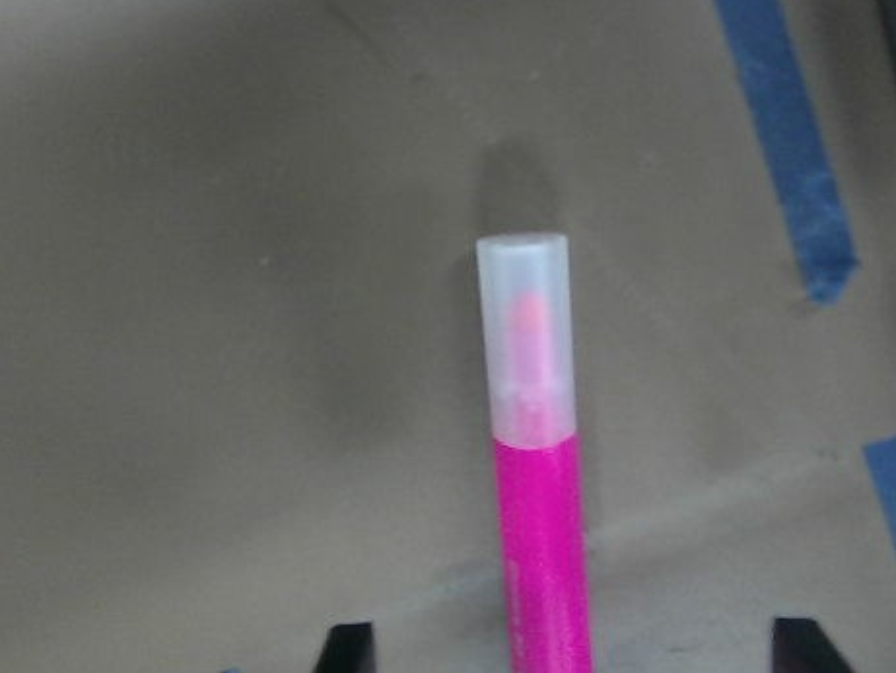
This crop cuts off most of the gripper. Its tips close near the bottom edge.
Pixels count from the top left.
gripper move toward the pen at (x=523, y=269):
0.008 metres left, 0.069 metres up, 0.006 metres forward
